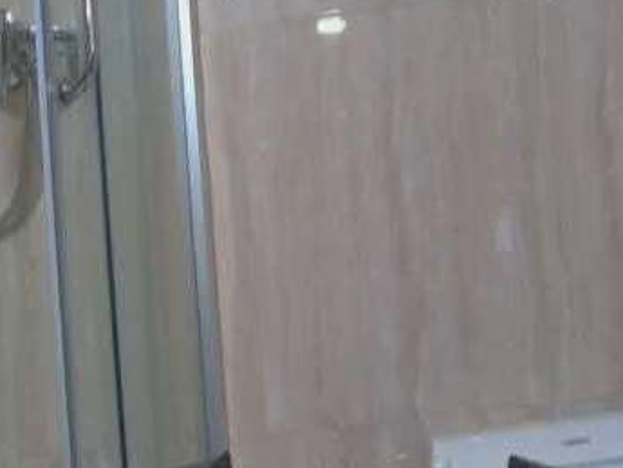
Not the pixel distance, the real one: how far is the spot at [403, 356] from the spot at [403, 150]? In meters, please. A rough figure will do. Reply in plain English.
Estimated: 0.29m.
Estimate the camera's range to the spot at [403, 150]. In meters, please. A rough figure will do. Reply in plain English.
1.09m, roughly.
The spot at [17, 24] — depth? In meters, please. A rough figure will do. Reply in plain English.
Estimated at 1.05m.
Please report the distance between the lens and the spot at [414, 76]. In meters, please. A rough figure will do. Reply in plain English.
1.10m.
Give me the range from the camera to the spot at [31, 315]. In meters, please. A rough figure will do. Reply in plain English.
Its depth is about 1.10m.
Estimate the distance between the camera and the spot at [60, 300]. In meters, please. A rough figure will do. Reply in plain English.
I'd say 0.64m.
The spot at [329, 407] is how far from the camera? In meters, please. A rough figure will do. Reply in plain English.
Its depth is about 1.05m.
